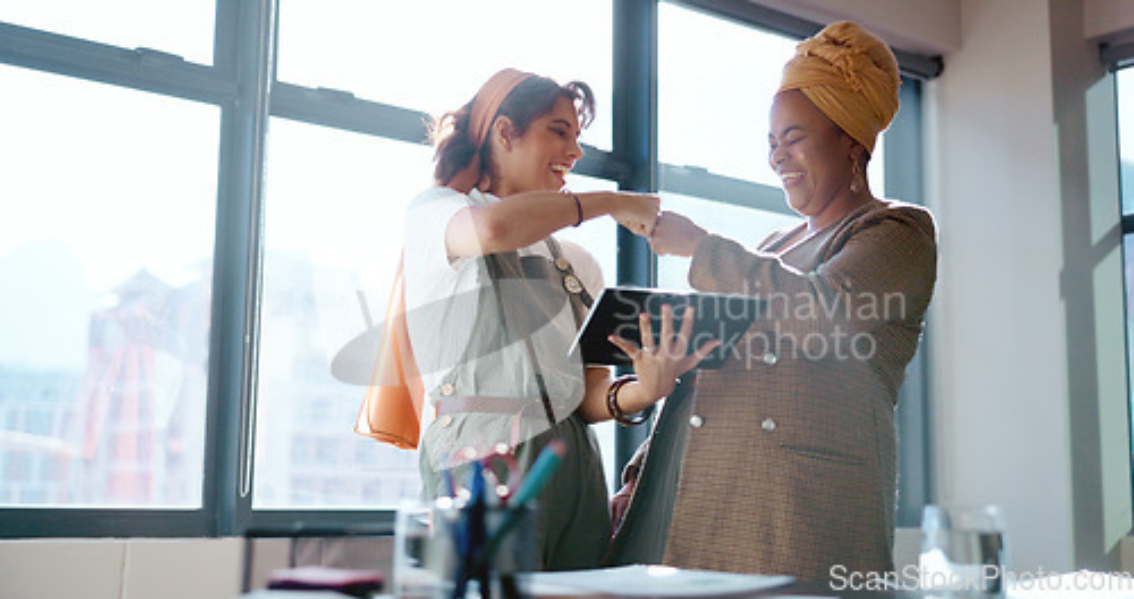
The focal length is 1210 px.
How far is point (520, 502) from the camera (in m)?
0.866
